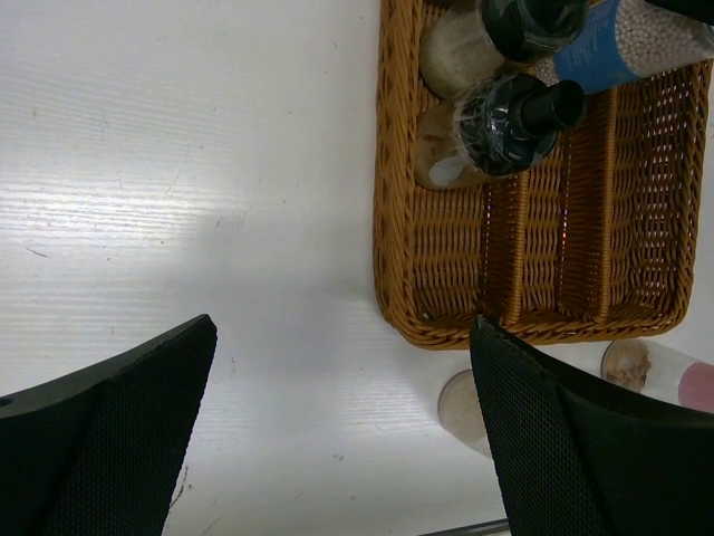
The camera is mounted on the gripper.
200 mm forward along the gripper axis — would that still leave it short of the tray at (385, 223)? True or false?
false
left or right for the tray at (385, 223)
right
